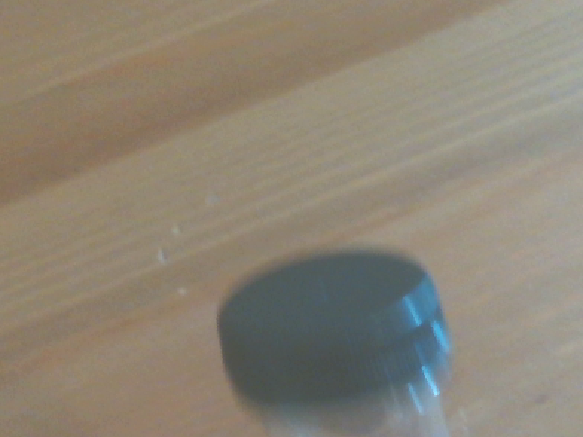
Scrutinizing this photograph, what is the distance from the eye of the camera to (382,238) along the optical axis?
0.354 m

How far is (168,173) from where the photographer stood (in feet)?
1.198

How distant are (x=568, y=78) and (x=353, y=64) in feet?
0.298

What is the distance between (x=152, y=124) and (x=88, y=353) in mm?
99

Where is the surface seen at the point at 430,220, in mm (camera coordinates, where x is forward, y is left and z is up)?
(357, -55, -1)

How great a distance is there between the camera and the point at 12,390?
32.7cm

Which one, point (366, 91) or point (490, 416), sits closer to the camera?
point (490, 416)

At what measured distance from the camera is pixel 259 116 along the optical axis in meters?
0.376

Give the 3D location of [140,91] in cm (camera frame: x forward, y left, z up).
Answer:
(37.8, 6.3, 5.3)

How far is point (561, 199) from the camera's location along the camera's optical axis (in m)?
0.359

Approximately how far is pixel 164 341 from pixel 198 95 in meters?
0.107

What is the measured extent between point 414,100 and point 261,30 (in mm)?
72

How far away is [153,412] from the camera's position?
323mm

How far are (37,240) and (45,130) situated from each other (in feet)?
0.157

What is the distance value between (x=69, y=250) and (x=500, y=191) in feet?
0.563

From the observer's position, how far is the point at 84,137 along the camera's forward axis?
37.0 centimetres

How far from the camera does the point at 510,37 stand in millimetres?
392

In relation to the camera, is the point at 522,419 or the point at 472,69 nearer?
the point at 522,419

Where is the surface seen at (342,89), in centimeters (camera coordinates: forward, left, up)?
(38.2, -2.2, 5.4)

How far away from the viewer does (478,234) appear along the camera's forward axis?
1.159 feet
